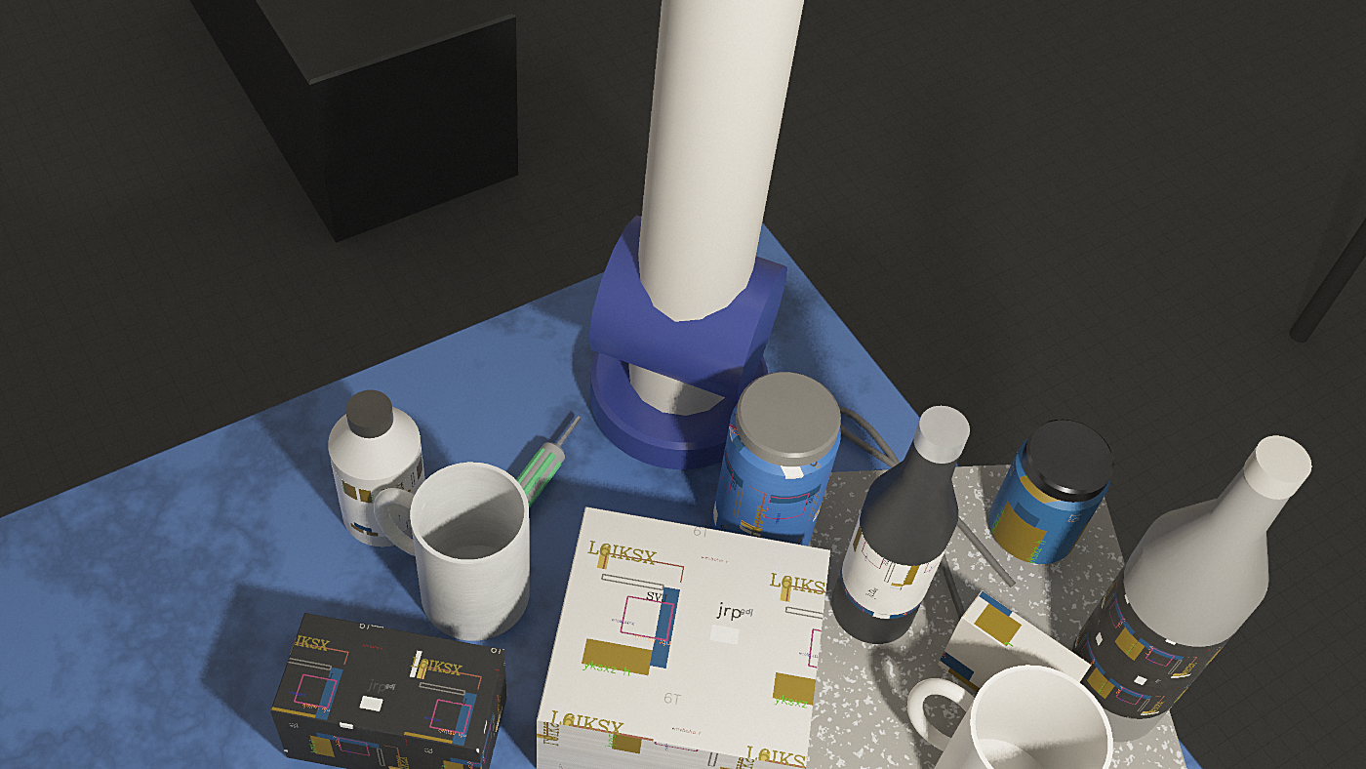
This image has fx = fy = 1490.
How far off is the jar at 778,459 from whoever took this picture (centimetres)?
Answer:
96.0 cm
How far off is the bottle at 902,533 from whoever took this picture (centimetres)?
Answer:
93.5 cm
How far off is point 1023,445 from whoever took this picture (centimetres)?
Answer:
105.8 cm
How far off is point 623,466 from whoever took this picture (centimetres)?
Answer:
112.2 cm
